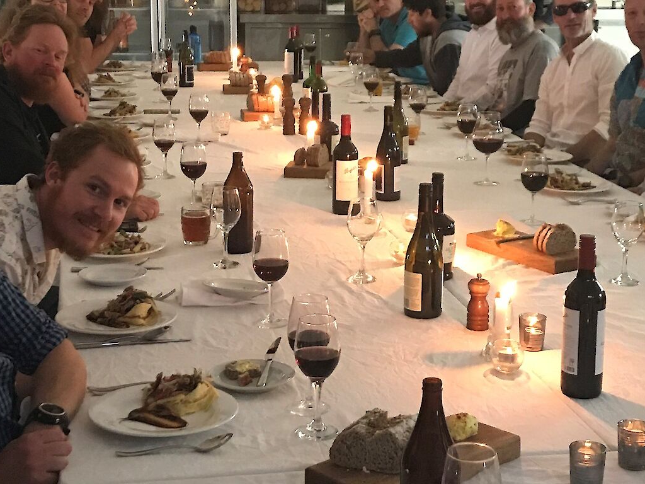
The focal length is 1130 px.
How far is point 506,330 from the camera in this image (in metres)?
1.86

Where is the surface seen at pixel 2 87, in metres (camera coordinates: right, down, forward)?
(-0.95, -0.46, 3.37)

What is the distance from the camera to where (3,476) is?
63.5 inches

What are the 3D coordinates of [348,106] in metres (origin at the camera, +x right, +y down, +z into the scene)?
(0.12, -0.63, 5.25)

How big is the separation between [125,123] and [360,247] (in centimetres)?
223

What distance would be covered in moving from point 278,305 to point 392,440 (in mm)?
842

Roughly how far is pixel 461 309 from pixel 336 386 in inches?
18.5

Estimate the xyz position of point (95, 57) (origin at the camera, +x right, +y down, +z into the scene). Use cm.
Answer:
(-129, -105, 641)

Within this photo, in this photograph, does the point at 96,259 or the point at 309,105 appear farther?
the point at 309,105

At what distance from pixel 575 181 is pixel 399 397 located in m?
1.74

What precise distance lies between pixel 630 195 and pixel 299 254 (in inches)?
45.0

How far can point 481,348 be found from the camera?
1953 mm

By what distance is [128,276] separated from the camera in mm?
2378

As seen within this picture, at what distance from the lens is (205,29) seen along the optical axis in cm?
915

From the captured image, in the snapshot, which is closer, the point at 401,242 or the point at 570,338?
the point at 570,338

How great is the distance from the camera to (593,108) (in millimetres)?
4663

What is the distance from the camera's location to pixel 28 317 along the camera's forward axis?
1922mm

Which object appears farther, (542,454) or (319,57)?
(319,57)

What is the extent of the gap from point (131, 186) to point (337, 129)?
6.21ft

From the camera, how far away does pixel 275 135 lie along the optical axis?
14.5ft

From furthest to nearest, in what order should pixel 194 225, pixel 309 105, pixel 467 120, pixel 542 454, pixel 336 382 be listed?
pixel 309 105 → pixel 467 120 → pixel 194 225 → pixel 336 382 → pixel 542 454

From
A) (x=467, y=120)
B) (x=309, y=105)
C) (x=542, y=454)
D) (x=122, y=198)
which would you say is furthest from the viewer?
(x=309, y=105)

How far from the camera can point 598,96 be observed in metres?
4.60
